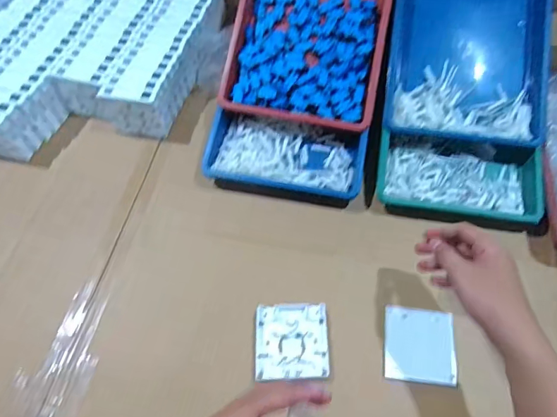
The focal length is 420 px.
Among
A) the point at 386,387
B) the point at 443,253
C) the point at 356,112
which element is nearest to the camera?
the point at 443,253

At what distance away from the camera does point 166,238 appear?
61.2cm

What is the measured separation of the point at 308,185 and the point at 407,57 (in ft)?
0.869

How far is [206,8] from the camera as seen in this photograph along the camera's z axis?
740 millimetres

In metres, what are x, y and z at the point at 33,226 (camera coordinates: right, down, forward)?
(-0.354, 0.025, 0.641)

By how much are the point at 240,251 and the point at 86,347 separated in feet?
0.740

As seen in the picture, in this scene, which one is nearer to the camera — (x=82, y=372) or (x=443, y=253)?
(x=443, y=253)

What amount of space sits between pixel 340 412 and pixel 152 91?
512mm

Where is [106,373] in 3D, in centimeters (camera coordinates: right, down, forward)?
(-20.6, 19.9, 53.4)

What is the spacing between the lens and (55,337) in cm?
56.3

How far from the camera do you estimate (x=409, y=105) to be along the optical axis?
630 millimetres

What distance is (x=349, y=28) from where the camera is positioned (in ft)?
2.135

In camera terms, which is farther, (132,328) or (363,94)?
(363,94)

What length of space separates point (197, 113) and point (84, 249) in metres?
0.280

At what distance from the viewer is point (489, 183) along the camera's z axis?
614 mm

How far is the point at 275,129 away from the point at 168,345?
0.351 meters

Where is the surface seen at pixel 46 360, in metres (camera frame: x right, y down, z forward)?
(-0.285, 0.186, 0.550)

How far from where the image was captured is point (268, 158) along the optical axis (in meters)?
0.651

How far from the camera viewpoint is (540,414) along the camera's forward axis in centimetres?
36.6

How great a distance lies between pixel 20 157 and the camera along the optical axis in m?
0.680

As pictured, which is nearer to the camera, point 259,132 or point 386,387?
point 386,387

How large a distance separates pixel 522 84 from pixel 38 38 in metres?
0.786

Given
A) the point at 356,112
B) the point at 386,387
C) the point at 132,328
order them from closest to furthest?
the point at 386,387
the point at 132,328
the point at 356,112
